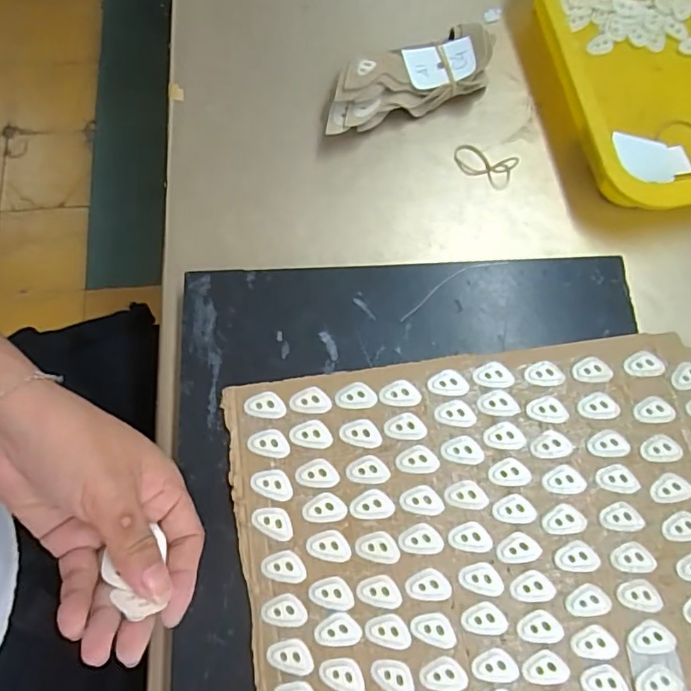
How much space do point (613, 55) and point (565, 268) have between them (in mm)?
218

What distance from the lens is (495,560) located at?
319mm

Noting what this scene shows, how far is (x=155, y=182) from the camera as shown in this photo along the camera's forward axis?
1.173 metres

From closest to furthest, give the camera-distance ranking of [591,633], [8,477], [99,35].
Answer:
[8,477], [591,633], [99,35]

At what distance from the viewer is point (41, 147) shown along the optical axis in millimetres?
1244

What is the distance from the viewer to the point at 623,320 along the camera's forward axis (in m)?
0.366

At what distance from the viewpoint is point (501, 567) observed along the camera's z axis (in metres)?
0.318

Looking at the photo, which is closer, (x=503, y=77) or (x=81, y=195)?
(x=503, y=77)

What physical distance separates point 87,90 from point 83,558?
51.32 inches

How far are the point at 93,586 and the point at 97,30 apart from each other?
142.5 centimetres

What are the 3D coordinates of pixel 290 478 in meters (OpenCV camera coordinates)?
(-0.034, 0.081, 0.331)

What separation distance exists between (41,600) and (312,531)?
16.9cm

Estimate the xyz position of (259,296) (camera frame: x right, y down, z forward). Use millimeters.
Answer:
(-58, -33, 369)

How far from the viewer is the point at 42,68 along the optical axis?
4.303 feet

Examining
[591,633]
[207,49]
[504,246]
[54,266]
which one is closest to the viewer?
[591,633]

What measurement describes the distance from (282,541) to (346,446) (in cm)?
6.7

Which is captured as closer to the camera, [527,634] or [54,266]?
[527,634]

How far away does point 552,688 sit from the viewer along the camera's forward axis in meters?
0.301

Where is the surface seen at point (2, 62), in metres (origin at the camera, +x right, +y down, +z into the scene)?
(-0.866, -0.715, 1.375)

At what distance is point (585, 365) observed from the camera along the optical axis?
351 mm

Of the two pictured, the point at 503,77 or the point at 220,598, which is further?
the point at 503,77

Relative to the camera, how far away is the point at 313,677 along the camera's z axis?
0.301m

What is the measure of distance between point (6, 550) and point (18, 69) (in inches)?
57.00
